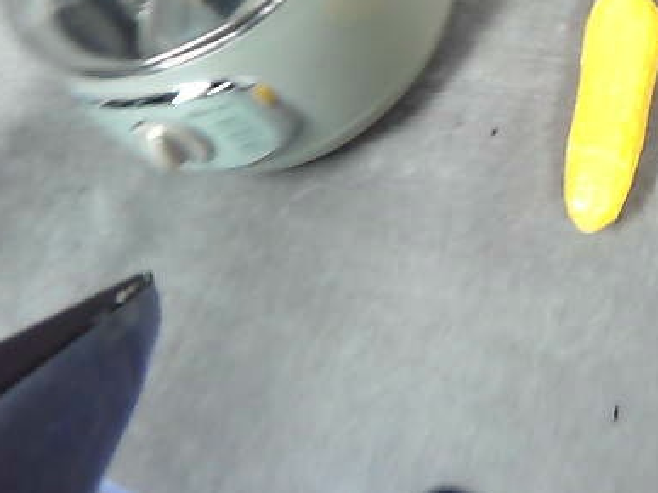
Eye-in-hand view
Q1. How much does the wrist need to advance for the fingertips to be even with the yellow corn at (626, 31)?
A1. roughly 29.1 cm

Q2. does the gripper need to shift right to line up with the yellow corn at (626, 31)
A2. yes

